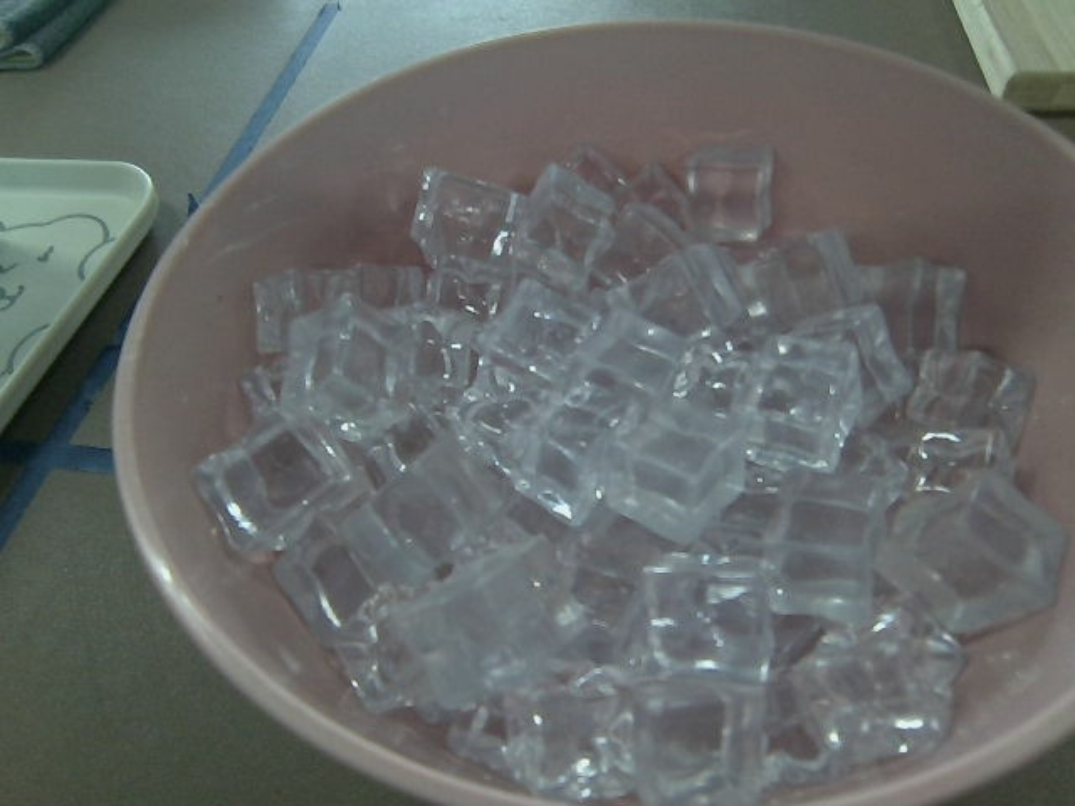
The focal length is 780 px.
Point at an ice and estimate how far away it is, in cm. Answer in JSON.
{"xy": [976, 549], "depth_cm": 14.9}
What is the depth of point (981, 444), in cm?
17.4
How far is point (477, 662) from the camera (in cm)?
14.5
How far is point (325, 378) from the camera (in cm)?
17.3
